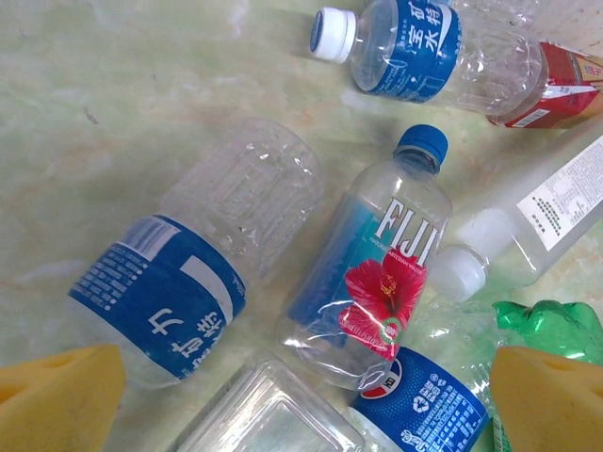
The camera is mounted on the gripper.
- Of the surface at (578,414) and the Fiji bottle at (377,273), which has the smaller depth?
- The surface at (578,414)
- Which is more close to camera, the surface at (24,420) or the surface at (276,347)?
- The surface at (24,420)
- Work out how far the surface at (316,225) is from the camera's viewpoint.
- 23.6 centimetres
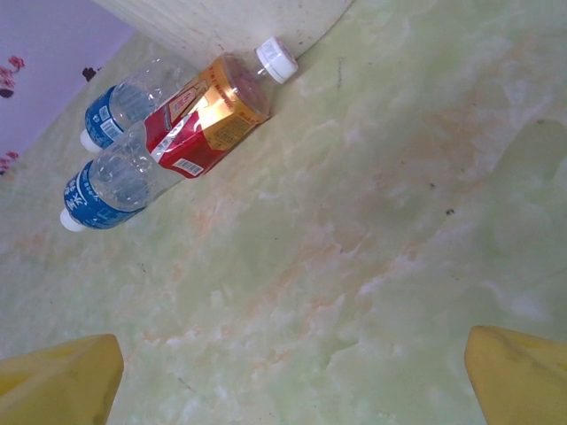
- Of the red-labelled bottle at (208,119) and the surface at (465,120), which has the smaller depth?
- The surface at (465,120)
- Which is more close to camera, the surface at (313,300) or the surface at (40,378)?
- The surface at (40,378)
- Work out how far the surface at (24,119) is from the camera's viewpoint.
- 62.6 centimetres
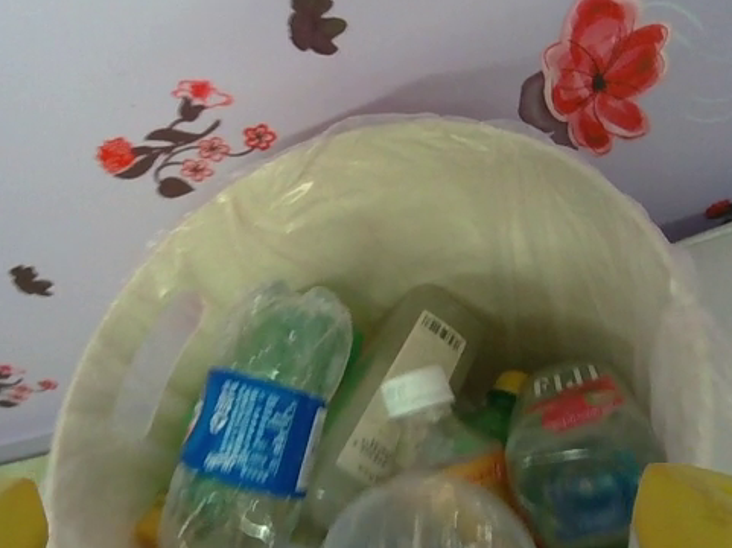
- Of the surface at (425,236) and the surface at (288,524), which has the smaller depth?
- The surface at (288,524)
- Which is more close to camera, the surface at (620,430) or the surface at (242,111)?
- The surface at (620,430)
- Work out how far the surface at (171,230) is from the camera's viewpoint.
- 30.7 centimetres
